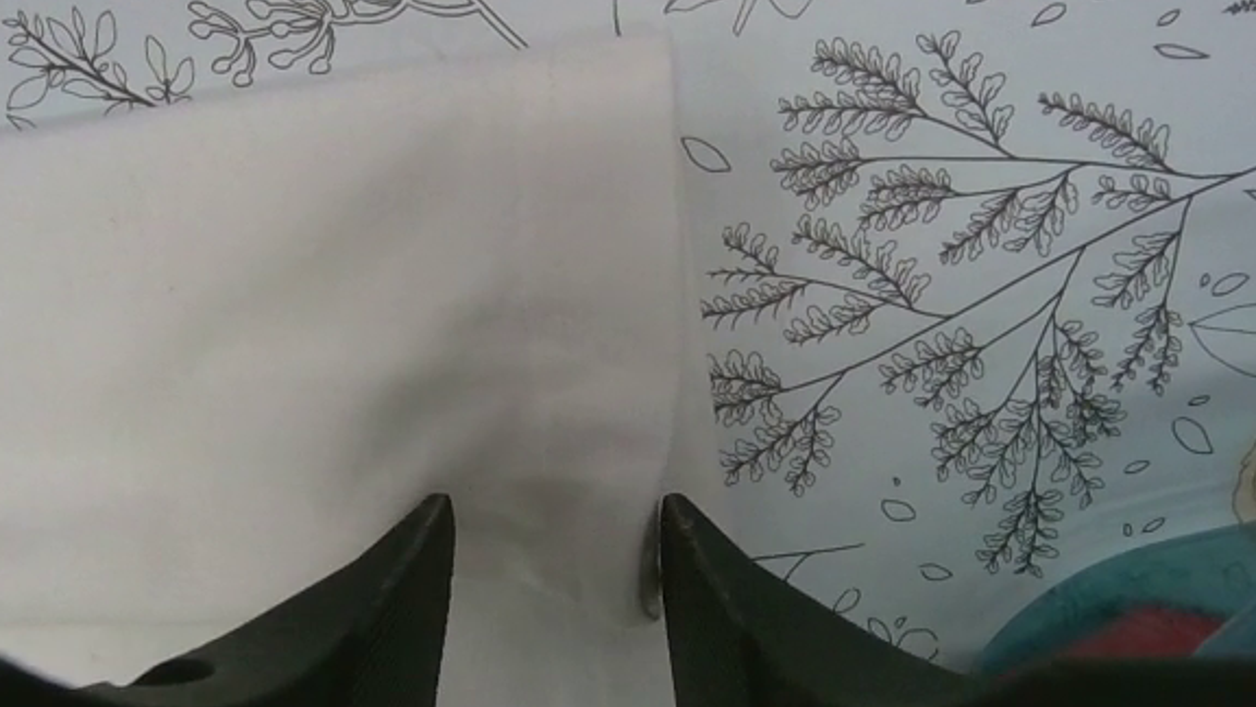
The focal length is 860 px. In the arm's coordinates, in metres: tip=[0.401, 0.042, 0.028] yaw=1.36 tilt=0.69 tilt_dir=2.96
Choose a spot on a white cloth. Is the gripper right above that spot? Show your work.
White cloth: at (182, 345)
Where the gripper would land: (556, 503)
Error right in the image ≈ -0.066 m
Error up in the image ≈ 0.029 m
Image right, in the arm's axes = (cos(yaw), sin(yaw)) = (cos(1.36), sin(1.36)) = (0.209, 0.978)
Image up, in the arm's axes = (-sin(yaw), cos(yaw)) = (-0.978, 0.209)
Move = error right * image right + error up * image up = -0.066 * (0.209, 0.978) + 0.029 * (-0.978, 0.209) = (-0.042, -0.058) m
Target = tip + move = (0.401, 0.042) + (-0.042, -0.058) = (0.359, -0.016) m
Distance to move = sqrt((-0.042)^2 + (-0.058)^2) = 0.072 m
Lined up (within 0.02 m)? 0.072 >= 0.02, so no
